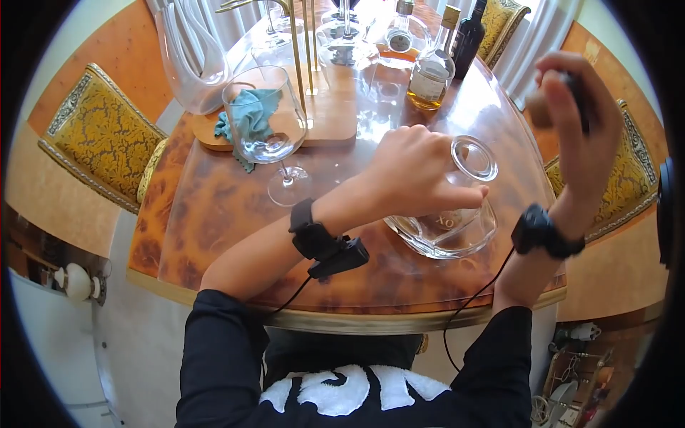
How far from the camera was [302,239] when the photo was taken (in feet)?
0.691

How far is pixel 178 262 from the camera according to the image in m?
0.314

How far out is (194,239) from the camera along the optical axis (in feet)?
1.098

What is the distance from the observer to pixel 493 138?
0.432 meters

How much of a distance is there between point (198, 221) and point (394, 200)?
35.0 cm

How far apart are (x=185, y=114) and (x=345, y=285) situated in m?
0.601

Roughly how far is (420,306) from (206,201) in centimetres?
41.6

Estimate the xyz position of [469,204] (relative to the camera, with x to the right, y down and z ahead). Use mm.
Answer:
(121, -9, 180)

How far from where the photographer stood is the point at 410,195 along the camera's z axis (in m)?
0.189

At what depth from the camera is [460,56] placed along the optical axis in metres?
0.450

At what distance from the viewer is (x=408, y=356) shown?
1.518 ft

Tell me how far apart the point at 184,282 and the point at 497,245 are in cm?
57.5

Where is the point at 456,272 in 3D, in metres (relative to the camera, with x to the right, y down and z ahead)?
(0.193, 0.097, 0.317)

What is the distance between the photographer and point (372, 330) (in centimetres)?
39.2

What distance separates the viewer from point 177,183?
14.76 inches

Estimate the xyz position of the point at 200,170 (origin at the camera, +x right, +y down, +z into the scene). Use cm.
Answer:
(-29.3, -9.0, 38.7)
